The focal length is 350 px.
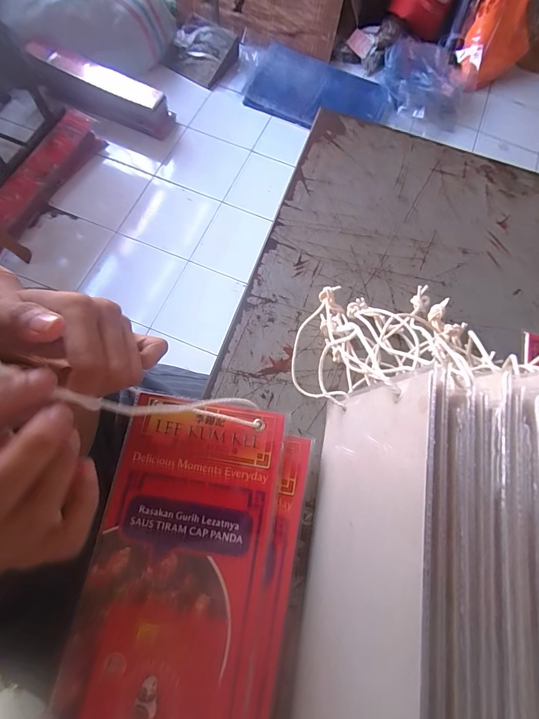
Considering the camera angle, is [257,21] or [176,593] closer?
[176,593]

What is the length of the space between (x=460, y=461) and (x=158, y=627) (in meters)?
0.20

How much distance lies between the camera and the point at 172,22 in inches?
59.58

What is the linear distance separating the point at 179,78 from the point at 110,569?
2.00 meters

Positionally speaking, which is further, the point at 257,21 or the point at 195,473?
the point at 257,21

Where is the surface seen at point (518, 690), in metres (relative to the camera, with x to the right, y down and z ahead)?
(0.095, 0.126, 0.132)

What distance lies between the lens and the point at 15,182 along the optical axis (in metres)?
1.24

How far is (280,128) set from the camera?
1.55 meters

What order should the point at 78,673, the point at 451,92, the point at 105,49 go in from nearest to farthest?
the point at 78,673
the point at 105,49
the point at 451,92

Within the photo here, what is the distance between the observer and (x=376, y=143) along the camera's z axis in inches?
14.49

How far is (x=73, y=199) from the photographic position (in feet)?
4.37

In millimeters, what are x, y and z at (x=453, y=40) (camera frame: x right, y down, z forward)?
(878, -1520, 1662)

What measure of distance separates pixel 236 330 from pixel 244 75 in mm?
1893

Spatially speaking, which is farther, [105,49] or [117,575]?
[105,49]

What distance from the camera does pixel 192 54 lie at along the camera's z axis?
1.59 m

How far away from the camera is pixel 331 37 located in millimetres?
1590

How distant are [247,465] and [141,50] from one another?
183.7cm

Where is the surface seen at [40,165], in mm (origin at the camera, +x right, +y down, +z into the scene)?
(-849, -722, 1296)

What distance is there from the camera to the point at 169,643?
20.4 centimetres

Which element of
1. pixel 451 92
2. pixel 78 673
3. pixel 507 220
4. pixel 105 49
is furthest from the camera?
pixel 451 92

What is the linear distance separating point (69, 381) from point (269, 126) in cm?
174.3

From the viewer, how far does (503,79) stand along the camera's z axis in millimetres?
1702

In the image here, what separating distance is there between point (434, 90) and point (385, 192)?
1735 millimetres
